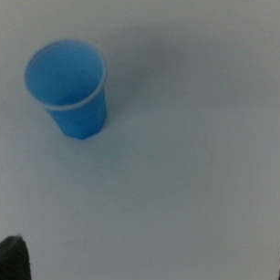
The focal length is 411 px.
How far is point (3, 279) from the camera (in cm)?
9.8
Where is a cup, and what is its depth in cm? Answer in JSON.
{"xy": [69, 88], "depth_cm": 38.5}
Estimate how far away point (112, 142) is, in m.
0.407
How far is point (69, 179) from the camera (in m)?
0.391
